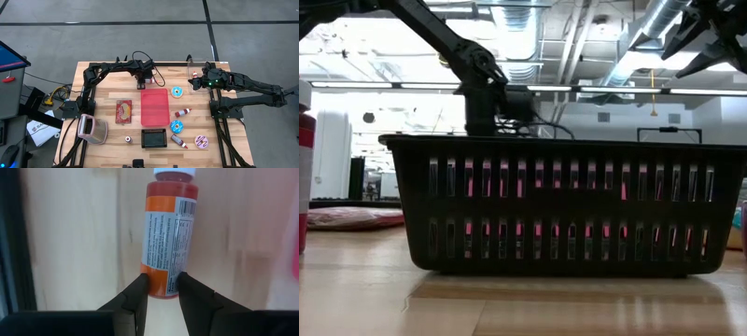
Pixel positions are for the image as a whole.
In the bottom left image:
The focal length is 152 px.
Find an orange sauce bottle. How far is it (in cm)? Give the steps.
Location: (167, 233)
Edges: (144, 230), (191, 234)
Apparent span = √((191 - 144)² + (234 - 230)²) = 47 px
True span ≈ 3.0 cm
Depth = focal length × true span / apparent span = 152 × 3.0 / 47 = 9.7 cm
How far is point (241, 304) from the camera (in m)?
0.124
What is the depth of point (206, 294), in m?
0.071
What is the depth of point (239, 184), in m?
0.105
